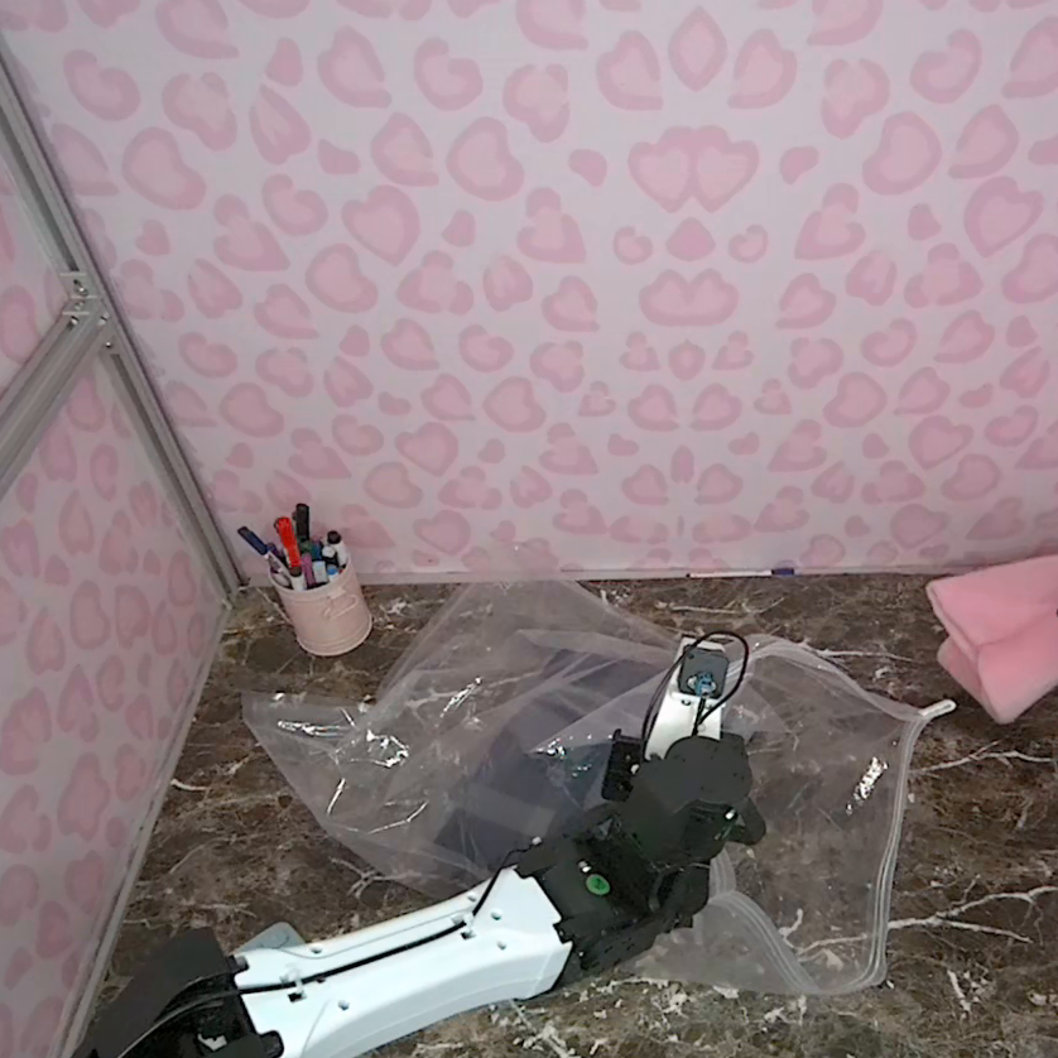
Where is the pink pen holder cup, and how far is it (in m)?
(336, 615), 1.104 m
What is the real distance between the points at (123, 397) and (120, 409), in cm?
1.8
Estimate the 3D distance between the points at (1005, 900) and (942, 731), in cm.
20.8
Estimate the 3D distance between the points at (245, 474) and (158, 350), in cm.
17.7
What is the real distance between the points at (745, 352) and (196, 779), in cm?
76.9
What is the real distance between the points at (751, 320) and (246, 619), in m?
0.718
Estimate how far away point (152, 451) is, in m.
1.074
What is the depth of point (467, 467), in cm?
114.8
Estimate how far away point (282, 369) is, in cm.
104.4
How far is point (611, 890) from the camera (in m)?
0.585
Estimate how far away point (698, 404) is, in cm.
108.4
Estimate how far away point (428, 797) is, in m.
0.943
